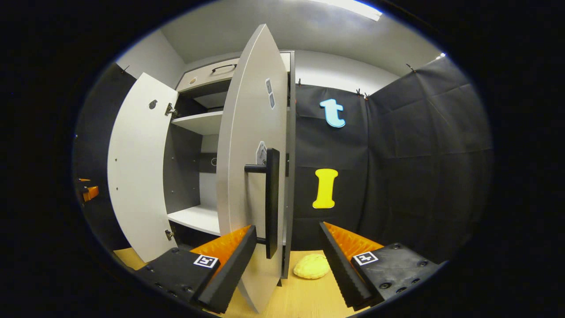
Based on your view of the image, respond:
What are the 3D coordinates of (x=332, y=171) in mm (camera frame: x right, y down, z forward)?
(350, 70, 951)

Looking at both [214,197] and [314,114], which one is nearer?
[214,197]

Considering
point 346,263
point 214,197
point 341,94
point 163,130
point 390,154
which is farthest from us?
point 341,94

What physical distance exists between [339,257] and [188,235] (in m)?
0.776

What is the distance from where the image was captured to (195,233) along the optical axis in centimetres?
58.1

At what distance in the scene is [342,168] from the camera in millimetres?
949

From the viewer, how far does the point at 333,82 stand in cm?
110.2

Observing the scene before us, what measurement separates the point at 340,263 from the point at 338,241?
32mm

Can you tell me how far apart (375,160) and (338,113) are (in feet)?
1.641

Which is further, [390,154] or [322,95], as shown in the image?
[322,95]

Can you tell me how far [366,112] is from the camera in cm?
98.7

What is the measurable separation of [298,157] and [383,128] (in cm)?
69.5

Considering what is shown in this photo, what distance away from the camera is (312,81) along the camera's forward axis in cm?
110.2

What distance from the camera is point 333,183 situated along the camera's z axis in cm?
94.4

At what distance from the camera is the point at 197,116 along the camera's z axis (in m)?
0.423

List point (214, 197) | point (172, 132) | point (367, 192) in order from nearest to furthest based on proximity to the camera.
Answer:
point (172, 132) < point (214, 197) < point (367, 192)

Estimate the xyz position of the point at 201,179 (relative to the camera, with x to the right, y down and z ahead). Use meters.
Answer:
(-0.423, 0.099, 0.645)

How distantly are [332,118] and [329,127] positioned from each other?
94 millimetres

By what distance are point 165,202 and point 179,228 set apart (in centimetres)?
17.2

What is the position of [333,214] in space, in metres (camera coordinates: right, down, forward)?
(0.374, 0.434, 0.925)

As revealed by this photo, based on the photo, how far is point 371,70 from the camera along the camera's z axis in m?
1.172

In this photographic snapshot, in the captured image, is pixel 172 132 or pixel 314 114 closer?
pixel 172 132

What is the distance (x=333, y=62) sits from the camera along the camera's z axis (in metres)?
1.155
